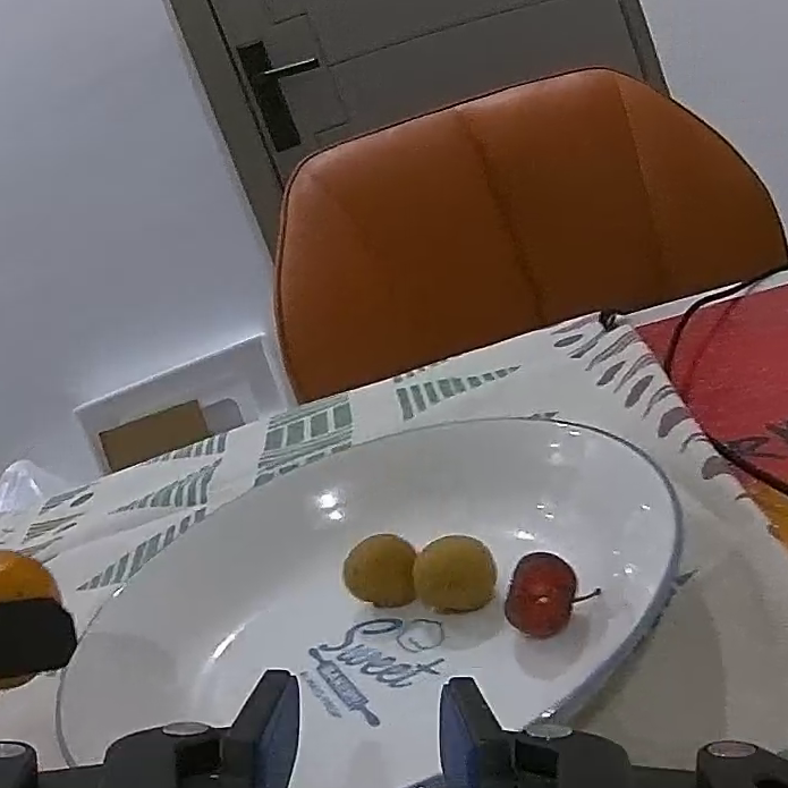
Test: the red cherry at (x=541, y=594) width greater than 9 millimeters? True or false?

True

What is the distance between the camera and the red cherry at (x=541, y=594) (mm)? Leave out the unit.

247

